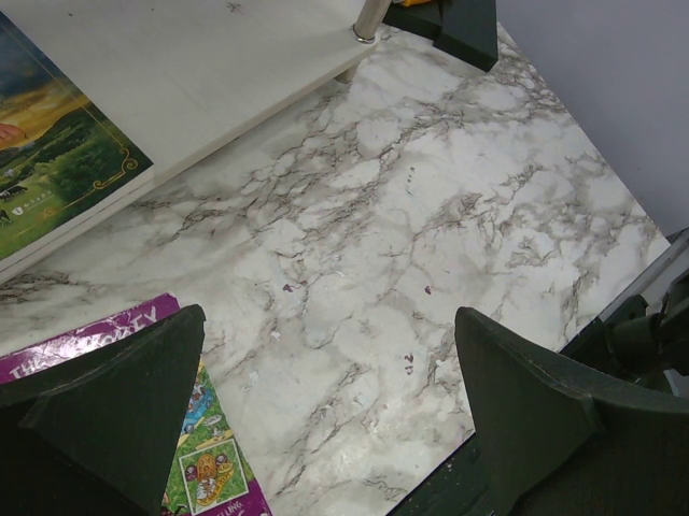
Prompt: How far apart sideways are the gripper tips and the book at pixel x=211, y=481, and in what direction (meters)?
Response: left: 0.087

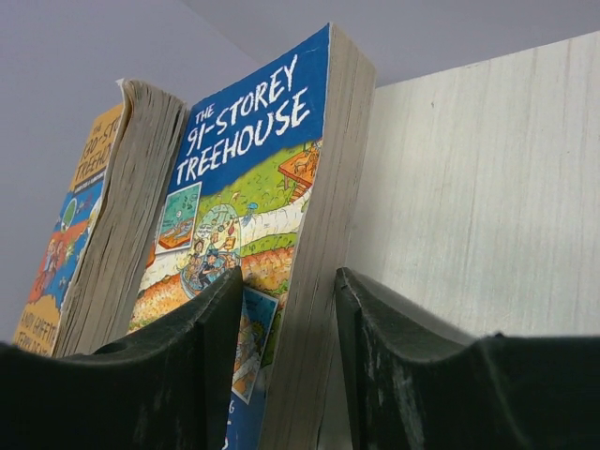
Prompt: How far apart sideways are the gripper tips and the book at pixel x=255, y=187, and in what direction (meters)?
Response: left: 0.015

